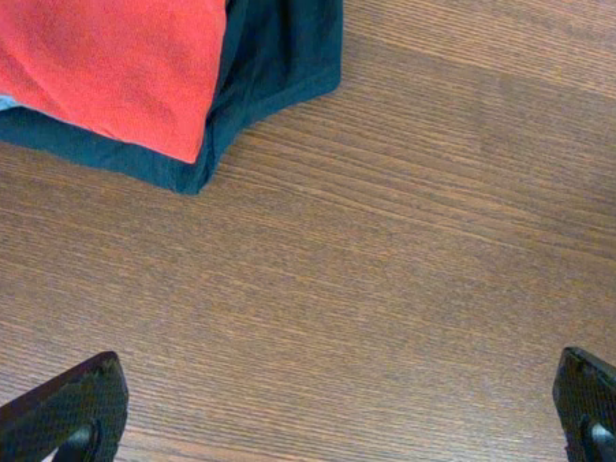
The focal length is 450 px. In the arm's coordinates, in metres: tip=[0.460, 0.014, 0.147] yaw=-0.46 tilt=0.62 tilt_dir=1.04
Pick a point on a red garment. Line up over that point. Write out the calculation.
Red garment: at (92, 43)
Going straight down, the gripper lands at: (328, 320)
Error right in the image ~ -0.090 m
Error up in the image ~ 0.105 m
Image right, in the arm's axes = (cos(yaw), sin(yaw)) = (cos(-0.46), sin(-0.46)) = (0.896, -0.444)
Image up, in the arm's axes = (-sin(yaw), cos(yaw)) = (0.444, 0.896)
Move = error right * image right + error up * image up = -0.090 * (0.896, -0.444) + 0.105 * (0.444, 0.896) = (-0.034, 0.134) m
New position = tip + move = (0.460, 0.014) + (-0.034, 0.134) = (0.426, 0.148) m
Distance to move = sqrt((-0.034)**2 + 0.134**2) = 0.138 m
Already lined up (within 0.02 m)? 0.138 >= 0.02, so no
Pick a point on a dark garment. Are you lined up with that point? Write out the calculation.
Dark garment: at (283, 32)
Going straight down, the gripper lands at: (328, 320)
Error right in the image ~ -0.028 m
Error up in the image ~ 0.161 m
Image right, in the arm's axes = (cos(yaw), sin(yaw)) = (cos(-0.46), sin(-0.46)) = (0.896, -0.444)
Image up, in the arm's axes = (-sin(yaw), cos(yaw)) = (0.444, 0.896)
Move = error right * image right + error up * image up = -0.028 * (0.896, -0.444) + 0.161 * (0.444, 0.896) = (0.046, 0.157) m
New position = tip + move = (0.460, 0.014) + (0.046, 0.157) = (0.506, 0.171) m
Distance to move = sqrt(0.046**2 + 0.157**2) = 0.164 m
Lined up (within 0.02 m)? 0.164 >= 0.02, so no
